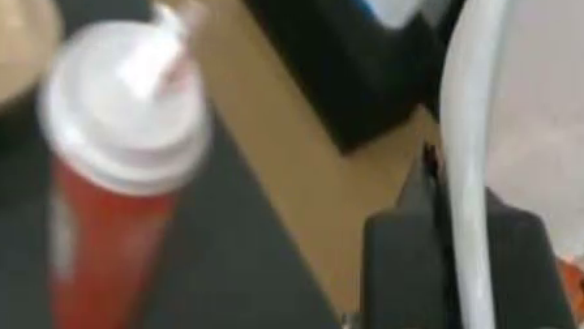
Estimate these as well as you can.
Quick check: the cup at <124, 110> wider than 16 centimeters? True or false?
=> False
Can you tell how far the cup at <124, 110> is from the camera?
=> I'd estimate 34.3 centimeters.
